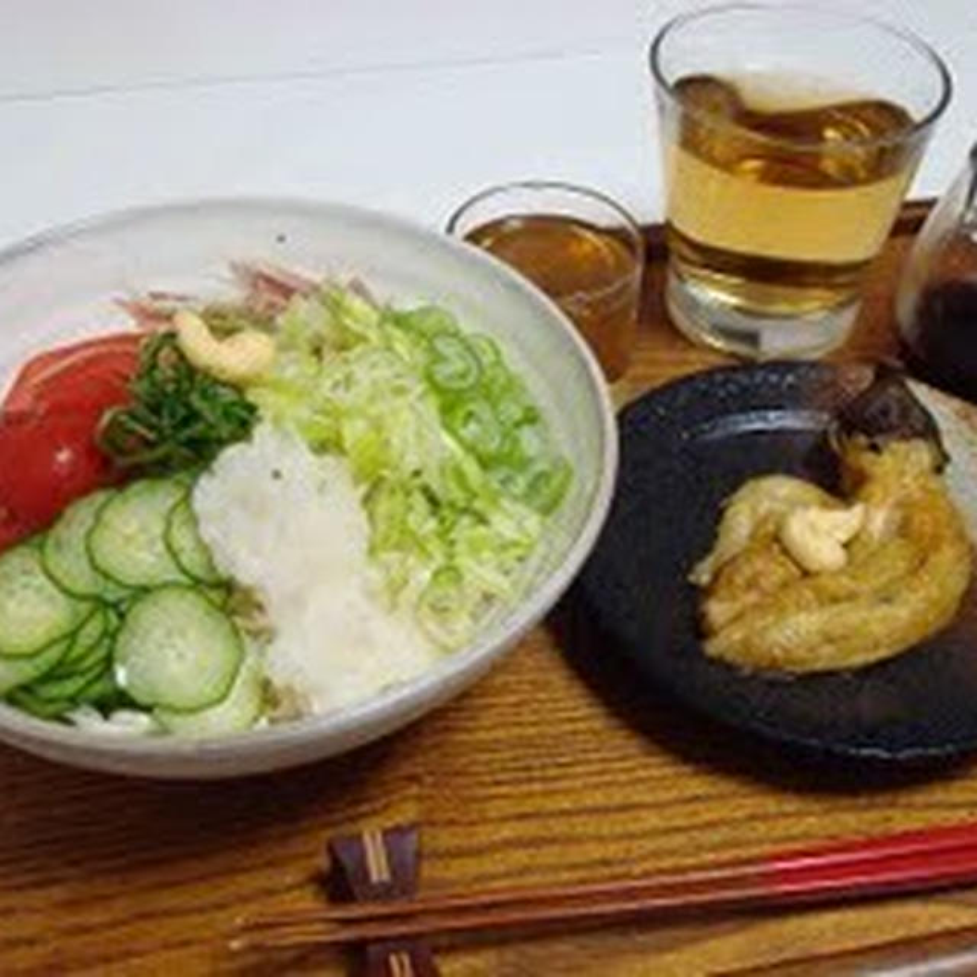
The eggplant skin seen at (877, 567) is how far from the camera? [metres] 0.702 metres
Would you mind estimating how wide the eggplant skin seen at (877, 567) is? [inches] 3.4 inches
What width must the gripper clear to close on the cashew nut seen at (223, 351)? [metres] 0.014 metres
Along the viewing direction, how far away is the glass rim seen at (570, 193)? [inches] 32.7 inches
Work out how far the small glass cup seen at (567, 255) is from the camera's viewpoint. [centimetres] 82.1 centimetres
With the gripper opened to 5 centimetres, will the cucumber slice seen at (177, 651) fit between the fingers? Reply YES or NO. YES
